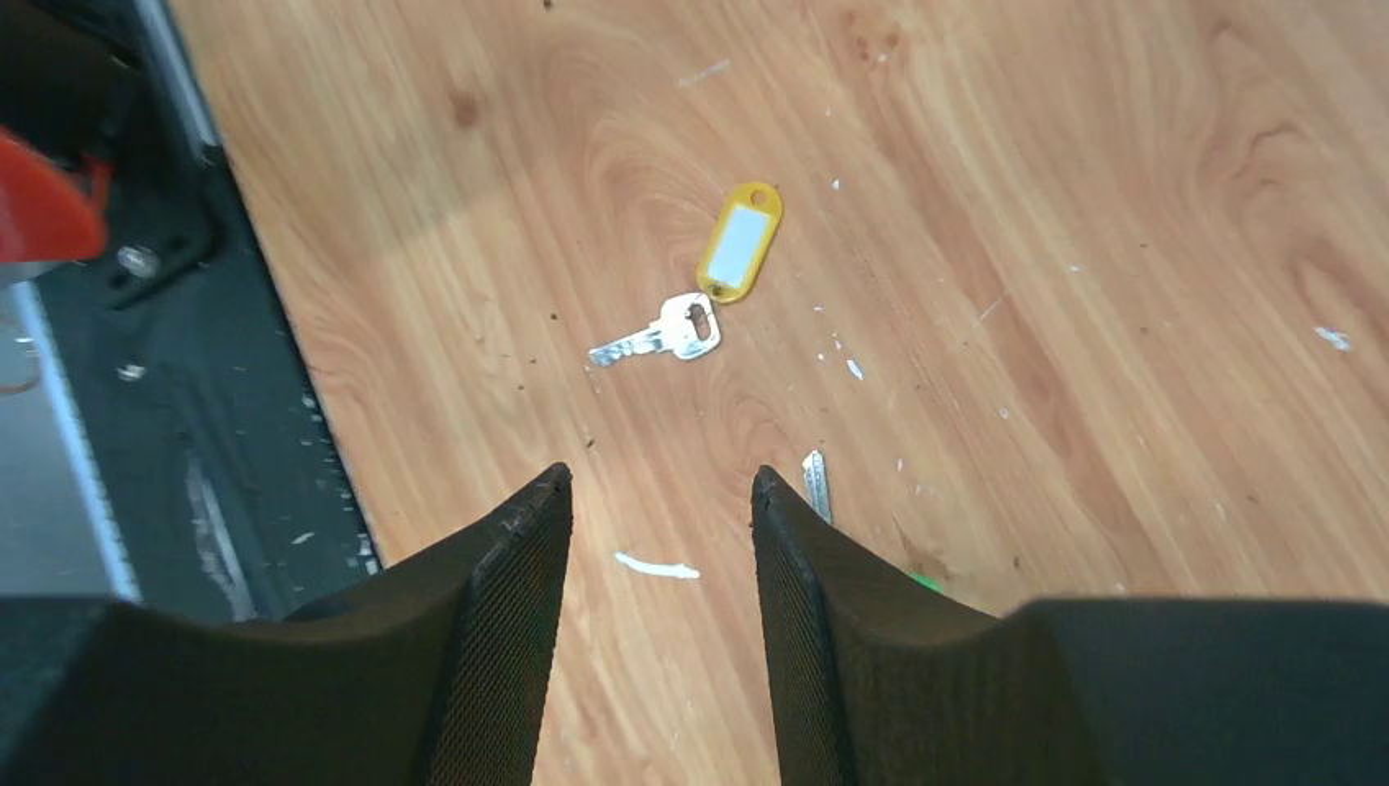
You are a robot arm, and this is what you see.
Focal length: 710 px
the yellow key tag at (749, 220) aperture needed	0.8 in.
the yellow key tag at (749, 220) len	1.9 in.
